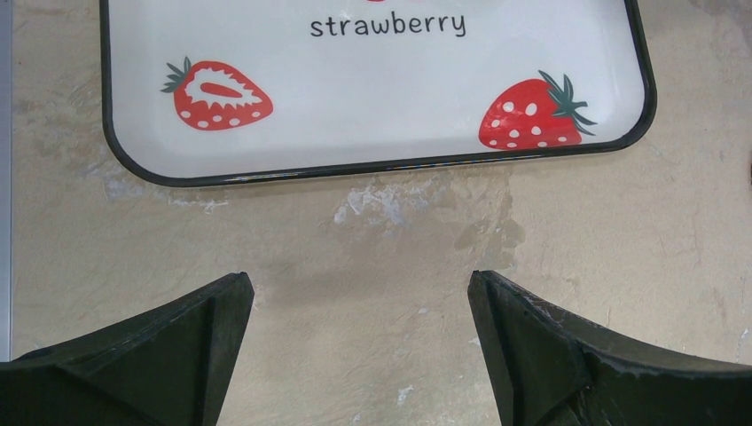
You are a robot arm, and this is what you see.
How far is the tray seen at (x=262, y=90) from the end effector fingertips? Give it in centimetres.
Around 16 cm, I'd say.
